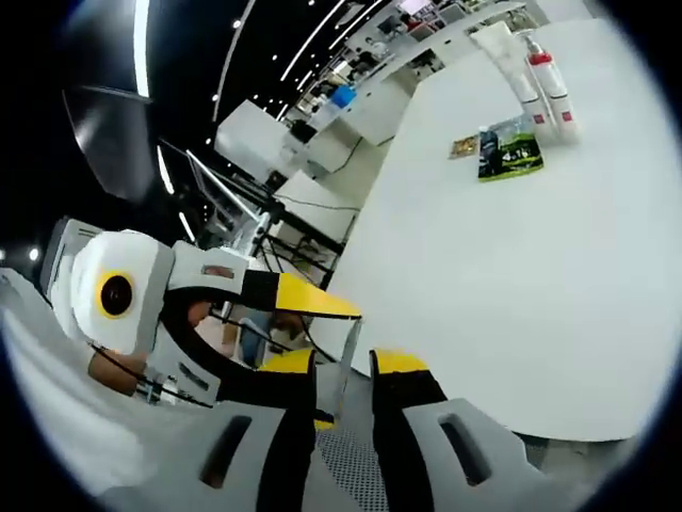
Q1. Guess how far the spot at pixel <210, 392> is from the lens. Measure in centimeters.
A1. 10.2 cm, roughly.

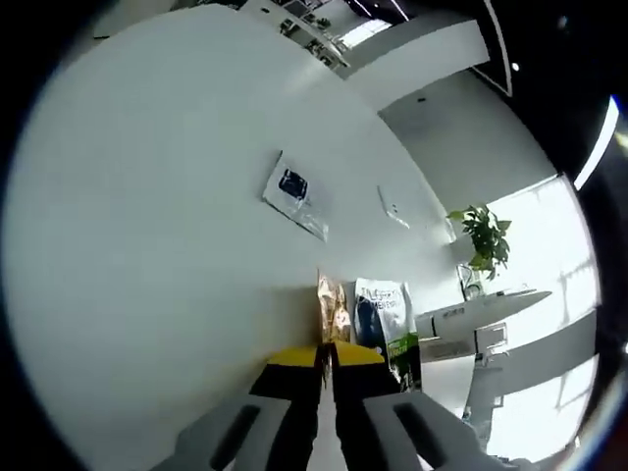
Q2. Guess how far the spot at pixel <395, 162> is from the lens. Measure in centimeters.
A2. 52.2 cm, roughly.

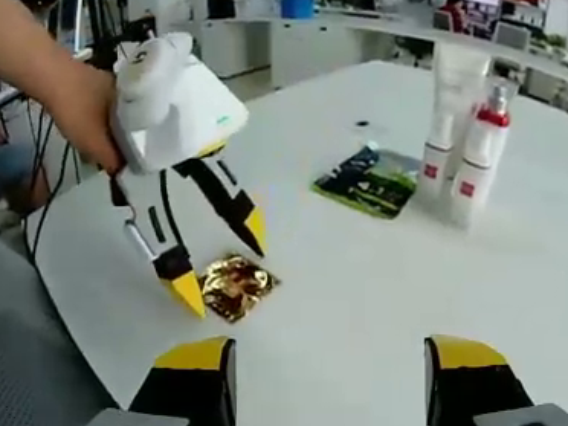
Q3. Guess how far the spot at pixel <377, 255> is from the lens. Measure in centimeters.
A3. 30.3 cm, roughly.

